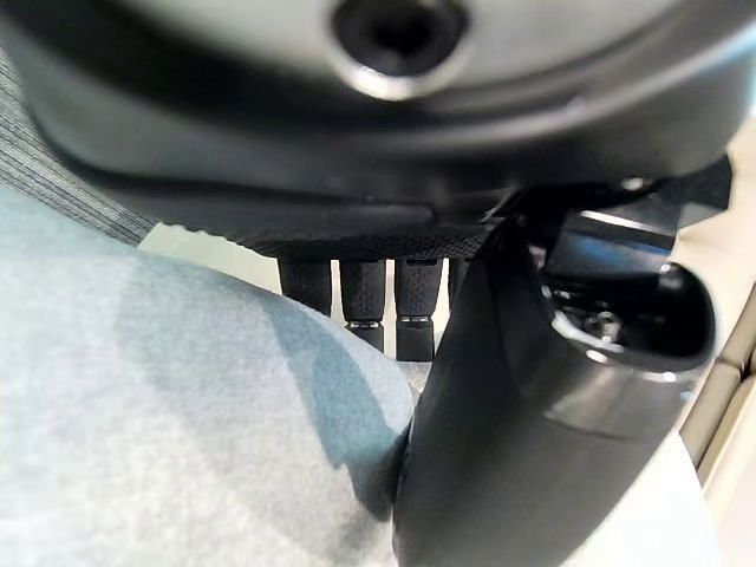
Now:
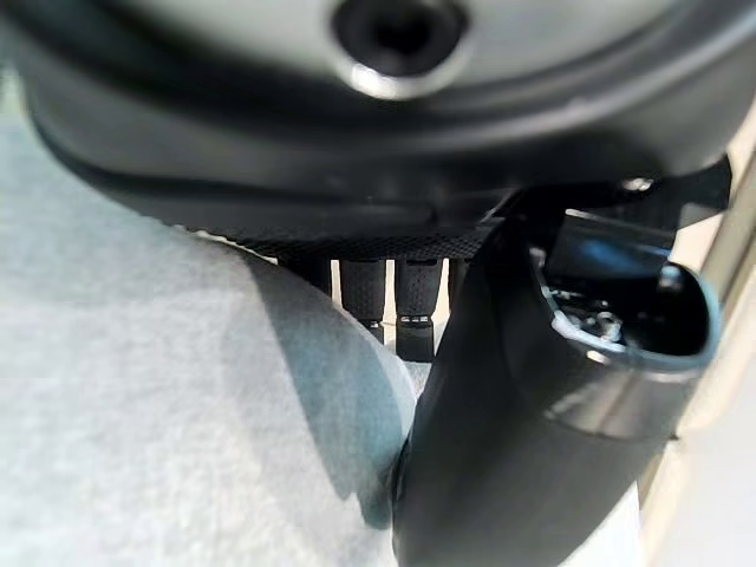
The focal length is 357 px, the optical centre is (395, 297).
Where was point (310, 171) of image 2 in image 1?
on the gripper
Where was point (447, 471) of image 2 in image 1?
on the gripper
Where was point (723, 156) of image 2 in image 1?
on the gripper
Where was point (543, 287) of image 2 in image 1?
on the gripper
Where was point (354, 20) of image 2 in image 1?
on the gripper
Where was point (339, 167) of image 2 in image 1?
on the gripper
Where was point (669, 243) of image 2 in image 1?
on the gripper
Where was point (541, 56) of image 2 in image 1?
moved
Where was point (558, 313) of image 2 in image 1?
on the gripper
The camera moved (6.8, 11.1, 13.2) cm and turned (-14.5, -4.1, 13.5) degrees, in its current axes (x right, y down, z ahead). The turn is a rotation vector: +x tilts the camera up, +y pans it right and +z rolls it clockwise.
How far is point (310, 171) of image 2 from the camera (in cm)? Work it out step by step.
In image 1: it moves with the camera, so can't triangulate
Depth by eye ≈ 5.1 cm
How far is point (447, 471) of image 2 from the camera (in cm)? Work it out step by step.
In image 1: it moves with the camera, so can't triangulate
Depth by eye ≈ 6.9 cm
